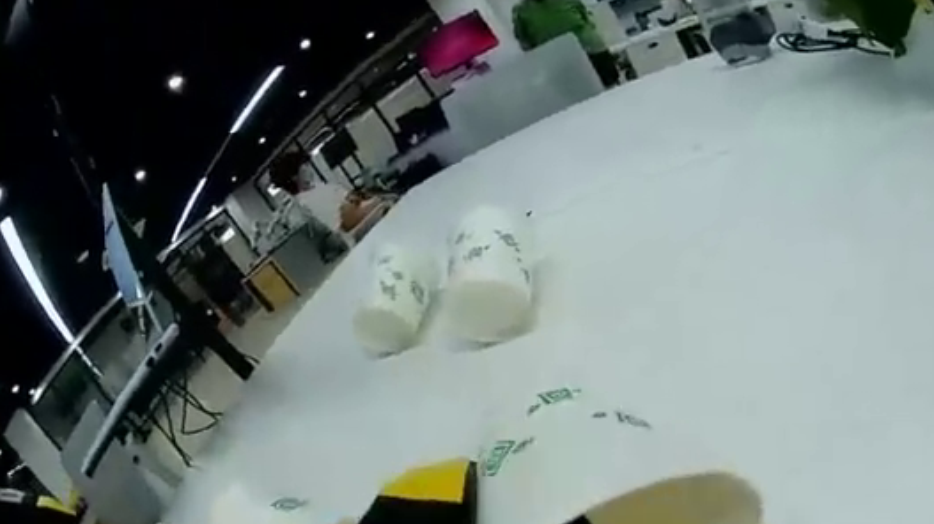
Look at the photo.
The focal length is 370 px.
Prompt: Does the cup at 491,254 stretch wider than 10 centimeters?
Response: no

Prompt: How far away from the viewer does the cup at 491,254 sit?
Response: 25.2 centimeters

